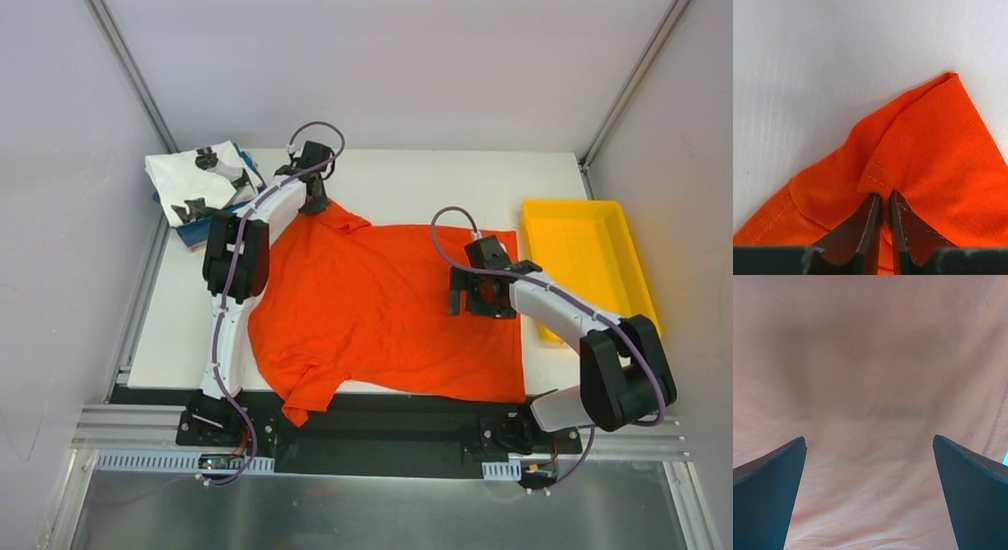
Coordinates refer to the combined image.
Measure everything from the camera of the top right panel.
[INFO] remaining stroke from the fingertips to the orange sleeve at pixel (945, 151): 2 centimeters
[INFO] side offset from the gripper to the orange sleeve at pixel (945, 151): right: 3 centimeters
